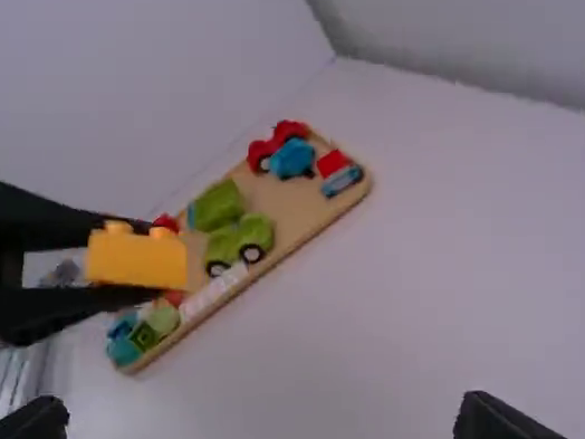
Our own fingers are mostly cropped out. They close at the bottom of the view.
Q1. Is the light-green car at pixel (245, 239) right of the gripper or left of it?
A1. left

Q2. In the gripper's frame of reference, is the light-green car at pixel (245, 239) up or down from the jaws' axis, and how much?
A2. 12.5 cm down

